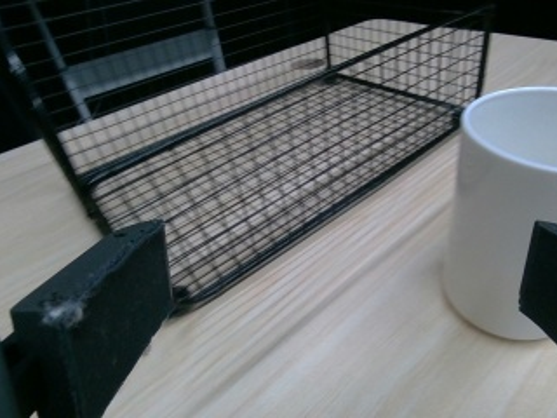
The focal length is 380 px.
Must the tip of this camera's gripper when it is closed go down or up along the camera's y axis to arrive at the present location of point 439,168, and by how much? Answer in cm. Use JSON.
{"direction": "up", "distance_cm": 4.1}

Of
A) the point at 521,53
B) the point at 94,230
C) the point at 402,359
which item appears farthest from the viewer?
the point at 521,53

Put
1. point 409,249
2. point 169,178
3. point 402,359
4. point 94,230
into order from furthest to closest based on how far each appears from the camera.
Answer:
point 169,178
point 94,230
point 409,249
point 402,359

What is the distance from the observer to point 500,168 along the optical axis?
126 millimetres

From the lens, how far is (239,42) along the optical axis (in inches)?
81.10

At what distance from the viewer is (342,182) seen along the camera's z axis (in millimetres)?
295

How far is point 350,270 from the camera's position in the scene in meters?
0.225

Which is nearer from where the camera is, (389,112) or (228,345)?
(228,345)

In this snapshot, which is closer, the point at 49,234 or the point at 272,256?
the point at 272,256

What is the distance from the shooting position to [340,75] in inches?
18.40

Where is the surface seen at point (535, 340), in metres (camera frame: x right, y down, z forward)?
(0.124, 0.064, 0.171)

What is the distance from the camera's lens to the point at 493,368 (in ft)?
0.542

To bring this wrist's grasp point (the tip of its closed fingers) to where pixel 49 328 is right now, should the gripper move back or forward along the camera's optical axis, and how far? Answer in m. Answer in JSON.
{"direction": "back", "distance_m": 0.056}

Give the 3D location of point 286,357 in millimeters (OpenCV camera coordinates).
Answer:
(4, 74, 187)

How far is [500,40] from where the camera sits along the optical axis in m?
0.519

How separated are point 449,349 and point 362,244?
0.084 metres

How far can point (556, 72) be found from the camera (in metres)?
0.408

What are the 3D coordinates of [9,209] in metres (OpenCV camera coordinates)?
(-0.225, 0.001, 0.337)

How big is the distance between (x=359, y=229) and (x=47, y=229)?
239mm

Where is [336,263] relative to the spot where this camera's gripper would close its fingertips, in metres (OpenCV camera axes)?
(0.017, 0.026, 0.119)

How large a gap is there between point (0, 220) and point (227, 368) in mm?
252

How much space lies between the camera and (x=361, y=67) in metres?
0.502

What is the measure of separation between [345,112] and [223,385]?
0.981 feet

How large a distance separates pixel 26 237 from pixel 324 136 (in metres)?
0.257

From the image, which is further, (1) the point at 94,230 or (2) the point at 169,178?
(2) the point at 169,178

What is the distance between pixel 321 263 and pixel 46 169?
30.5 cm

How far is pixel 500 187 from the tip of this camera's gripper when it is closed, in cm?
6.5
